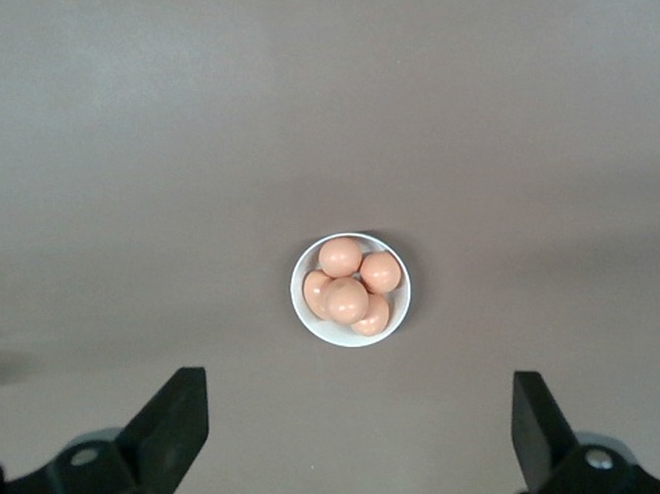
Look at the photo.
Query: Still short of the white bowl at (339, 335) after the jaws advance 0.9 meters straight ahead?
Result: No
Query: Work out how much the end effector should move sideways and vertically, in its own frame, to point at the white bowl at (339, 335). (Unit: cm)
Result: 4.6 centimeters to the left, 12.7 centimeters down
